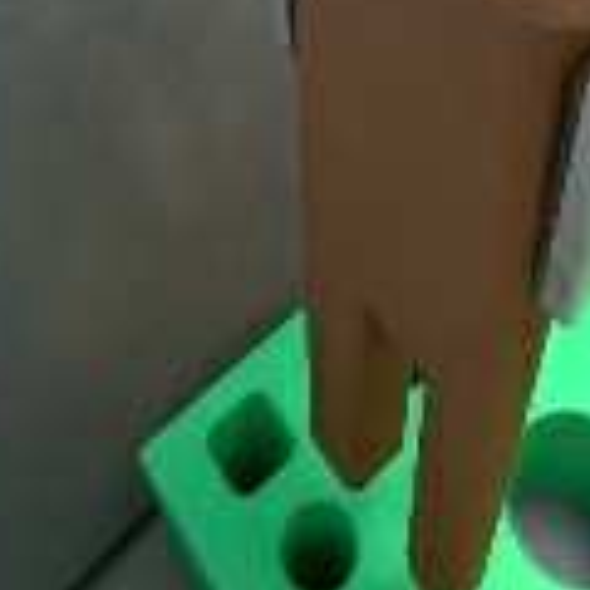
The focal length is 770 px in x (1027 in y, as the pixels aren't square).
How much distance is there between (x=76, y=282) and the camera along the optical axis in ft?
0.989

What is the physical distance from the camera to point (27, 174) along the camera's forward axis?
293 millimetres

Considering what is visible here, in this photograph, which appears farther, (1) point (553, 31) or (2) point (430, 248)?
(2) point (430, 248)

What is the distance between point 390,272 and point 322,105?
3.0cm

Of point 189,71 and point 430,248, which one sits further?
point 189,71

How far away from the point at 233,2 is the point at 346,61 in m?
0.197

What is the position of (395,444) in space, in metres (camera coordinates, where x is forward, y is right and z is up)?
(0.240, 0.032, -0.035)

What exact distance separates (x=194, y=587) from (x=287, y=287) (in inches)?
4.01

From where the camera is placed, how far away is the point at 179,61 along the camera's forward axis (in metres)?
0.319

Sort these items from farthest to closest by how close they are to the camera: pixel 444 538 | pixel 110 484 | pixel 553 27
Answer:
1. pixel 110 484
2. pixel 444 538
3. pixel 553 27

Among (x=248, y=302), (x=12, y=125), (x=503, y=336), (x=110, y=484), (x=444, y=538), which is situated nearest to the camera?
(x=503, y=336)

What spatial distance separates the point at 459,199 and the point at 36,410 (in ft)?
0.687

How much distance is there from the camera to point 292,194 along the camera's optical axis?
344mm

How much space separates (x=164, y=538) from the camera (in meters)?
0.320

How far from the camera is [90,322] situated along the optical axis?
30.5 cm

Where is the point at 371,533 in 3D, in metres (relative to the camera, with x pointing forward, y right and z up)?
(0.260, 0.026, -0.061)

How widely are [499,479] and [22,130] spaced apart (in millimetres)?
200

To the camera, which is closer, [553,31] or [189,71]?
[553,31]

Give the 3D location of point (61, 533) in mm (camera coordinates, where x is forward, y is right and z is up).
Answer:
(303, -87, -68)

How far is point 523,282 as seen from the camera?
5.35 inches

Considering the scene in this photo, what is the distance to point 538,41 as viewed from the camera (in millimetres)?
104

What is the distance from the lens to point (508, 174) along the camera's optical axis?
12.0 centimetres

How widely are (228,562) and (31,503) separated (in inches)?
3.32
